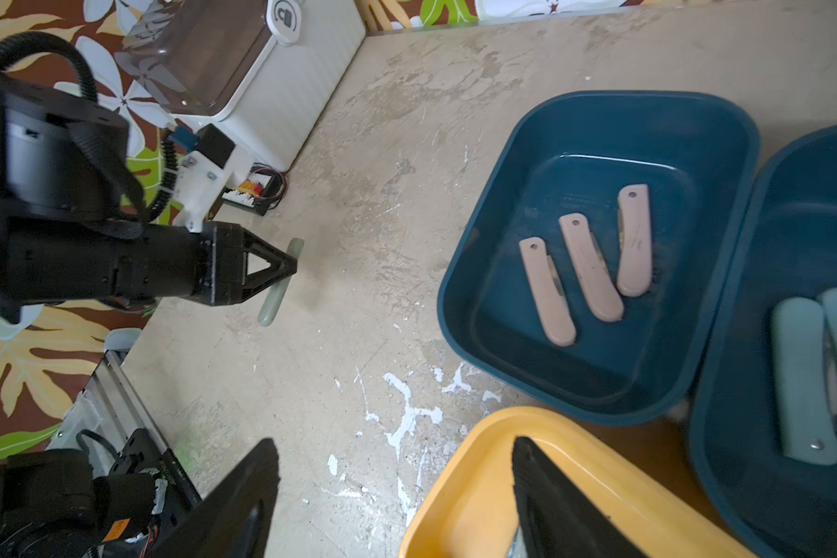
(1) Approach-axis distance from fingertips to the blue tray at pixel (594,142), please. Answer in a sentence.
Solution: That'd be 0.263 meters.
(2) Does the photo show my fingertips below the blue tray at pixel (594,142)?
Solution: Yes.
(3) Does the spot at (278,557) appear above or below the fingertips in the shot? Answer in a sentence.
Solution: In the shot, the spot at (278,557) is below the fingertips.
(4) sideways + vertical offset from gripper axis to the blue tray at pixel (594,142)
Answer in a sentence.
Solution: Shift it 0.192 meters to the right and 0.062 meters up.
